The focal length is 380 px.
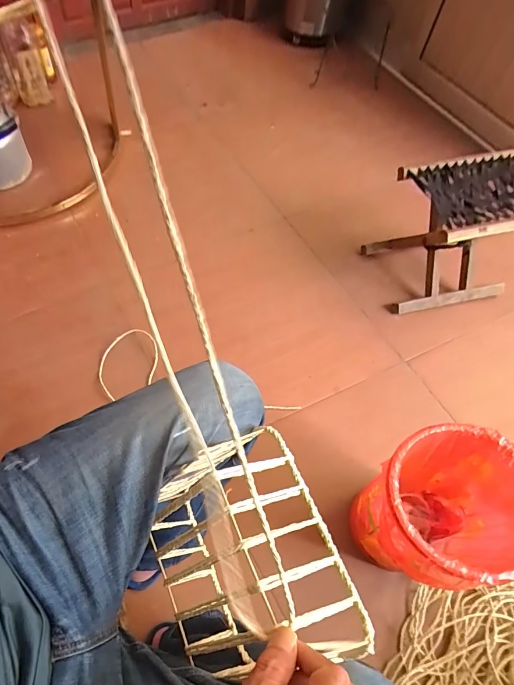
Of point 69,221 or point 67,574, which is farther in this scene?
point 69,221

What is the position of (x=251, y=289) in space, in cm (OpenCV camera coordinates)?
(-3.3, -11.3, 115.0)

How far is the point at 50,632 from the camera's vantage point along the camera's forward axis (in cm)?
26.0

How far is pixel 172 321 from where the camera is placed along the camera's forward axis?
1.166m

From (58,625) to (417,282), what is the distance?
1.222 metres

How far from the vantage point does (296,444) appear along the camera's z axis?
0.903 metres

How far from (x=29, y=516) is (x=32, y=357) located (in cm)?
73.2

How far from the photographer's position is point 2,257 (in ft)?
3.602

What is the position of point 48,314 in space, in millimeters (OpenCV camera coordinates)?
(-583, -58, 1025)

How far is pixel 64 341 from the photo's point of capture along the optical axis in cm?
99.0

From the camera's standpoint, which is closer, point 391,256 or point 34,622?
point 34,622

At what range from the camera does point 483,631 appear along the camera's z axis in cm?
67.4

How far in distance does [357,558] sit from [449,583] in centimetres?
25.8

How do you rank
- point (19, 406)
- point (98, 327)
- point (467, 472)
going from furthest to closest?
point (98, 327), point (19, 406), point (467, 472)

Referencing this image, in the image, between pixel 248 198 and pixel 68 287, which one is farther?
pixel 248 198

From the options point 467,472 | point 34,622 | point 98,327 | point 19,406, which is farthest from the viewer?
point 98,327

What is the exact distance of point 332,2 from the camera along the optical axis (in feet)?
6.423

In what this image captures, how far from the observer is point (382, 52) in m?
1.851

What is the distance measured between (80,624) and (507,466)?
689 mm

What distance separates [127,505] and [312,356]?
0.746 m

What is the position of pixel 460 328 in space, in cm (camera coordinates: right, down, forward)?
(51.9, 0.3, 115.5)

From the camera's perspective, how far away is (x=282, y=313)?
3.610 feet

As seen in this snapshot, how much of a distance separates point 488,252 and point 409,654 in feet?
3.565
